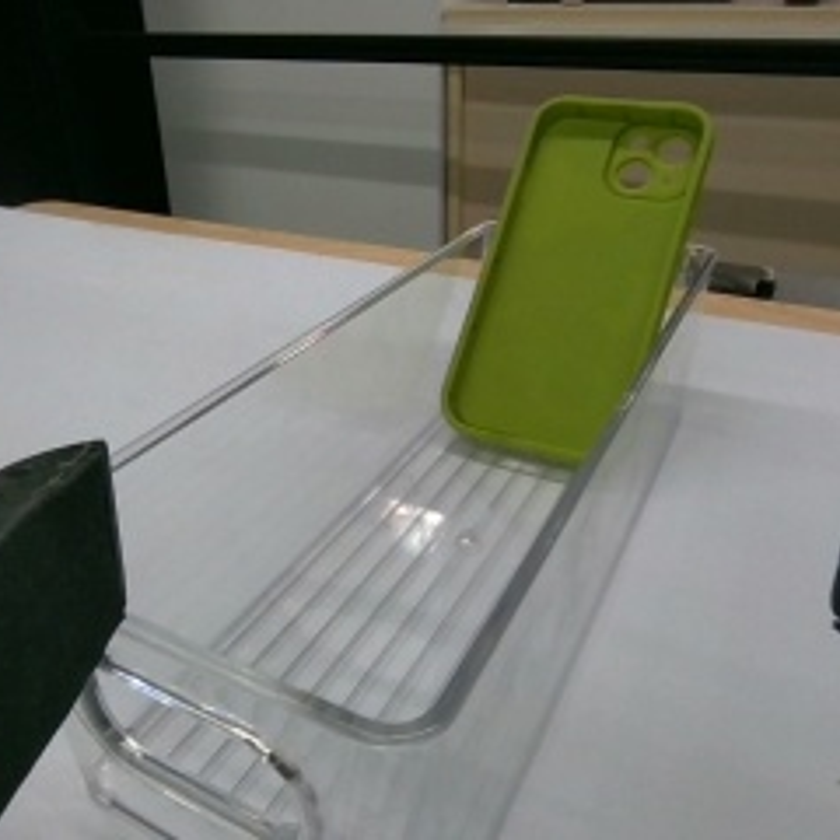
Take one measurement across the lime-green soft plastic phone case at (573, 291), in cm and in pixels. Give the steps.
Physical size ≈ 15.2 cm
Edges: (521, 450), (636, 104)
Size in pixels = √((636 - 521)² + (450 - 104)²) = 365 px
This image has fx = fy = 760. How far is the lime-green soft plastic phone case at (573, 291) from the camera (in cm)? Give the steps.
Distance = focal length · physical size / size in pixels = 760 · 15.2 / 365 = 31.6 cm
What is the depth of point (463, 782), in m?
0.130
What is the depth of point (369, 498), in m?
0.275
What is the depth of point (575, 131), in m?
0.323
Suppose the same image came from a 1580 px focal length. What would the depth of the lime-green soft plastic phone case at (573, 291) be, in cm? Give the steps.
Distance = focal length · physical size / size in pixels = 1580 · 15.2 / 365 = 65.8 cm
